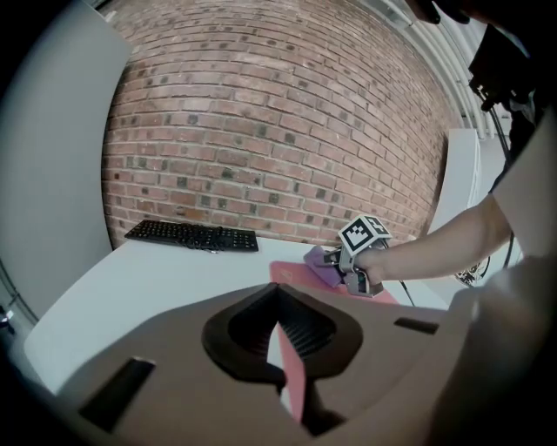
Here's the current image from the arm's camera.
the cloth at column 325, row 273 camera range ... 33 cm.
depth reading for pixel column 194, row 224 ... 48 cm.
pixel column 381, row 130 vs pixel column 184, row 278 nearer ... Pixel column 184, row 278.
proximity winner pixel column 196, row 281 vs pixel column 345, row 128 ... Pixel column 196, row 281.
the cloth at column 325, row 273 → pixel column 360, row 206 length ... 45 cm.
